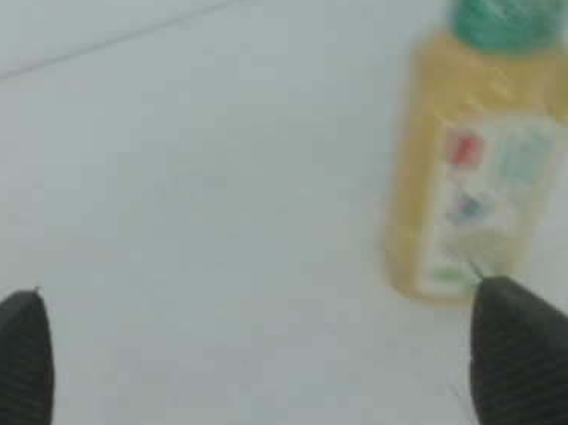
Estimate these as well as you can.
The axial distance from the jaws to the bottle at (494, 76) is 5.4 in.
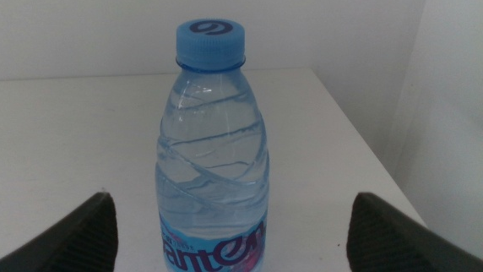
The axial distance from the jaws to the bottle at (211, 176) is 2.7 in.
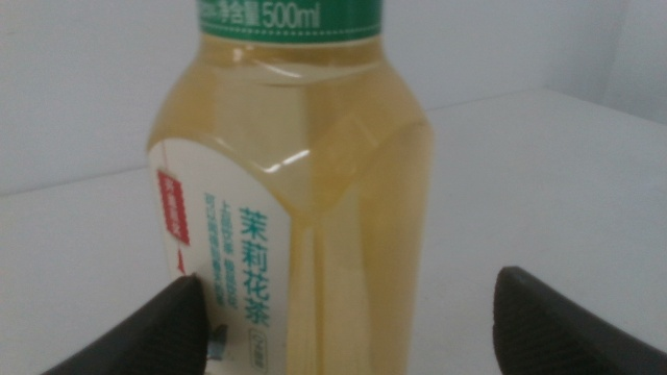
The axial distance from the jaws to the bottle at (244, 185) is 5.6 in.
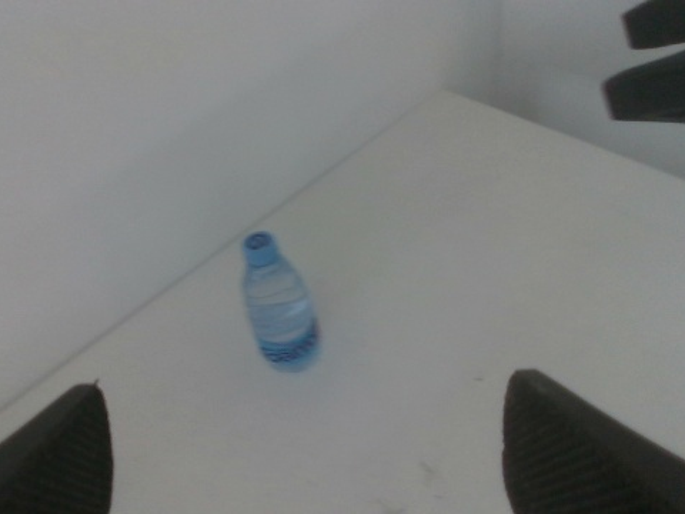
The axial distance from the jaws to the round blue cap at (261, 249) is 16.2 in.
